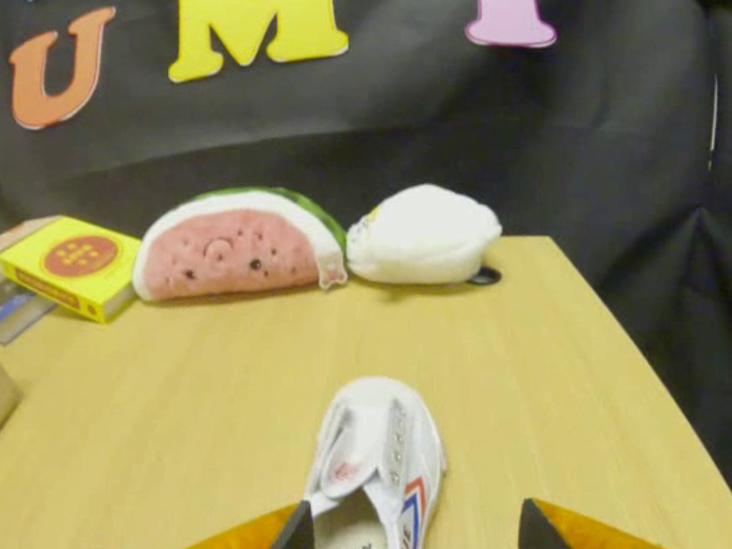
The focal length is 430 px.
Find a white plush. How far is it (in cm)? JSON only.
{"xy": [424, 232], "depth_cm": 49.1}
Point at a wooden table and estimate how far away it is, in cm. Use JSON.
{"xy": [183, 407], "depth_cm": 34.3}
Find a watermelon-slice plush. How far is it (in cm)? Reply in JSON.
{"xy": [238, 246], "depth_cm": 49.3}
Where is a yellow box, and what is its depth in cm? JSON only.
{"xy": [71, 265], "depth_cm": 48.7}
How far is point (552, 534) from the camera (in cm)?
11.6
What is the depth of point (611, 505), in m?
0.245
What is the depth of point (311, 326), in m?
0.486
